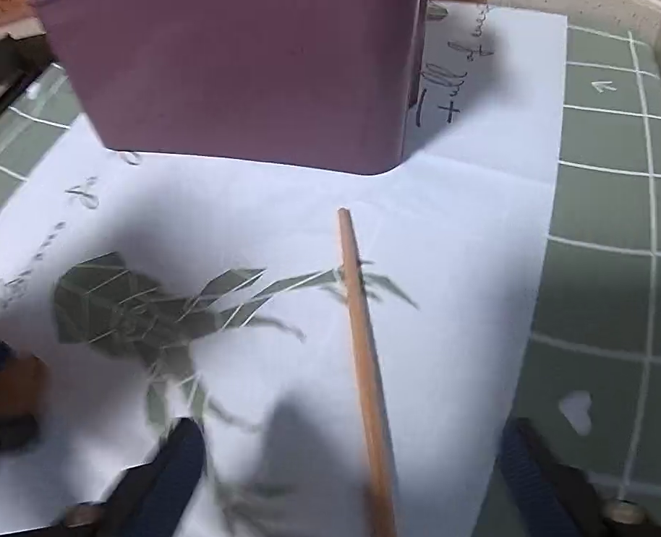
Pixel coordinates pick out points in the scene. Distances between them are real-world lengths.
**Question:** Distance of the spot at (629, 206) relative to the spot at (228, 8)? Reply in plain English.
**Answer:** Straight-line distance, the spot at (228, 8) to the spot at (629, 206): 18.8 centimetres.

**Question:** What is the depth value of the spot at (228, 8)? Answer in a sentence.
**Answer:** The distance between the lens and the spot at (228, 8) is 14.4 centimetres.

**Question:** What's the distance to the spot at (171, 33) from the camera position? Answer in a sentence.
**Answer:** The distance between the lens and the spot at (171, 33) is 15.8 centimetres.

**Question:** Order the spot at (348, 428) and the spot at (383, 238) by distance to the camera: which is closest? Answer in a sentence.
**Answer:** The spot at (348, 428) and the spot at (383, 238) differ in depth, and the closer of them is the spot at (348, 428).

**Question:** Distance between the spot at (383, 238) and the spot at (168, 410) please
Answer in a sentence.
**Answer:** Measured point to point, the spot at (383, 238) and the spot at (168, 410) are 11.0 centimetres apart.

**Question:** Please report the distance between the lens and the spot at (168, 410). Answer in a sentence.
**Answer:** The spot at (168, 410) is at a depth of 15.2 centimetres.

